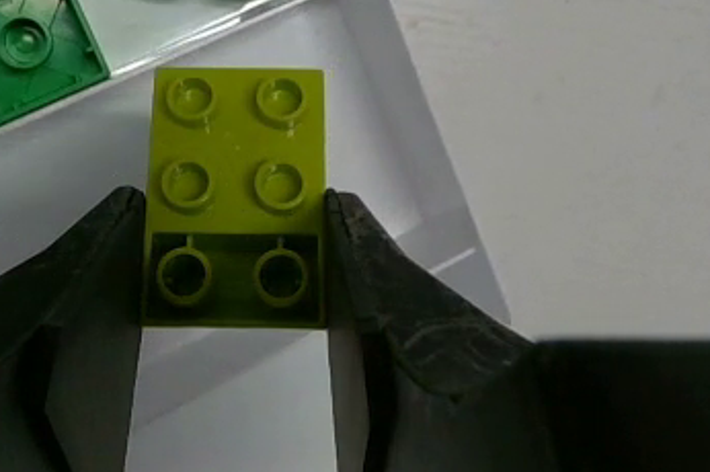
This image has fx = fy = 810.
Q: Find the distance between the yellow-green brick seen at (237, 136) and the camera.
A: Its depth is about 14.7 cm.
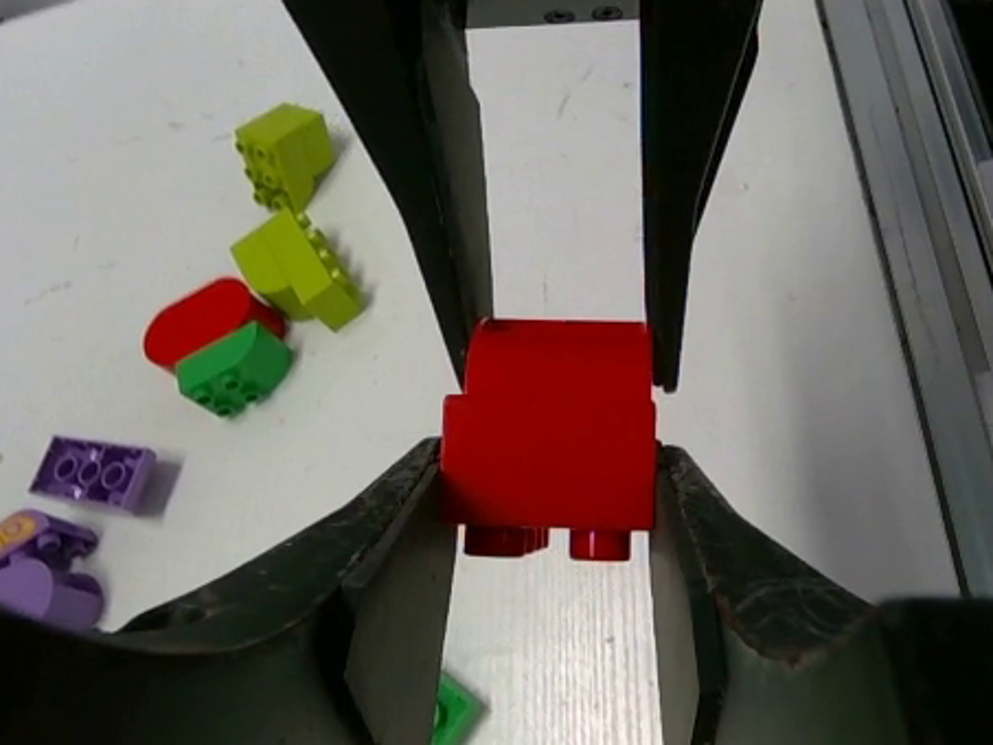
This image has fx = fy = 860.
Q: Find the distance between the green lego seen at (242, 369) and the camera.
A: Its depth is about 42.4 cm.
